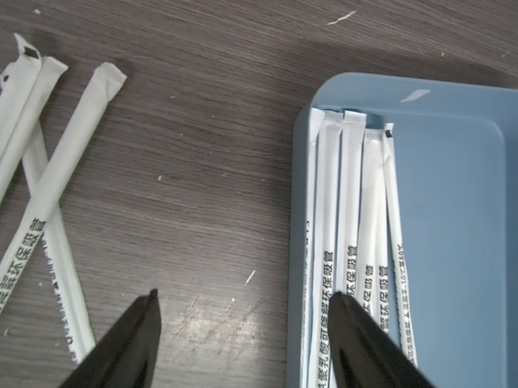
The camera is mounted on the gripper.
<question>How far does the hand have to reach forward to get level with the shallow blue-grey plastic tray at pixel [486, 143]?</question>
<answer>~5.2 inches.</answer>
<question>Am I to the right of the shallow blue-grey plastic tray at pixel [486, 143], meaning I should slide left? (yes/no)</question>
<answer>No.</answer>
